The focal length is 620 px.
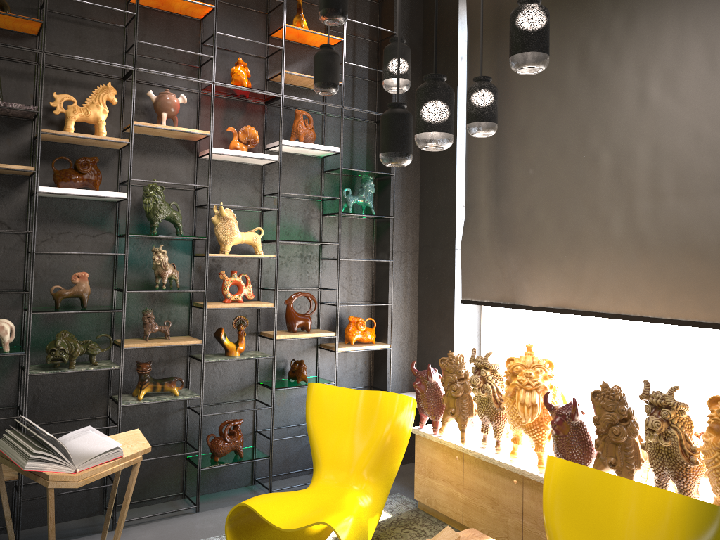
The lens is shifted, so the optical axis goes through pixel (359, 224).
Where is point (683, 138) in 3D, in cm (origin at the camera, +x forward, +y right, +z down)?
(330, 171, -46)

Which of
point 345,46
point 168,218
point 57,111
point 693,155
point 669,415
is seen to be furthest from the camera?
point 345,46

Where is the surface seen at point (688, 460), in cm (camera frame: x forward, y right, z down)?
(260, 138, 98)

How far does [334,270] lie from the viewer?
484 centimetres

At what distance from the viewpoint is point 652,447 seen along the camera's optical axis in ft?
8.96

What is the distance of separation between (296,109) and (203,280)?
137 centimetres

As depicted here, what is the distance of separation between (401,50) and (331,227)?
91.8 inches

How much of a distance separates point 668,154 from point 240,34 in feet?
9.60

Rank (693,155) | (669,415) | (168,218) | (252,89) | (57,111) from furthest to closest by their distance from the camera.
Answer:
1. (252,89)
2. (168,218)
3. (57,111)
4. (693,155)
5. (669,415)

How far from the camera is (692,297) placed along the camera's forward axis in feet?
10.5

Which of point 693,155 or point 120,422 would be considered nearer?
point 693,155

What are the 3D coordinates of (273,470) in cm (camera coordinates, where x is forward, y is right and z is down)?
(449, -63, 177)

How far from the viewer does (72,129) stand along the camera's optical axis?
143 inches

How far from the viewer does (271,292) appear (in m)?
4.53

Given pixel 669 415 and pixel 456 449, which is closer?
pixel 669 415

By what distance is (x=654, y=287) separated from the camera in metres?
3.38

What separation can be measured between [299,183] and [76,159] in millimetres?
1558

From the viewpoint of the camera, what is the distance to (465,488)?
3.64 meters

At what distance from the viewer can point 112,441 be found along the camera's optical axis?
3230 mm

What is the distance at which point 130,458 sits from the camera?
3.22 metres

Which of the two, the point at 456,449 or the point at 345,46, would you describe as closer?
the point at 456,449

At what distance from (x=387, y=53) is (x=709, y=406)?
1.95 m

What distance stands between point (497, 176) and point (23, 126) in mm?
3048
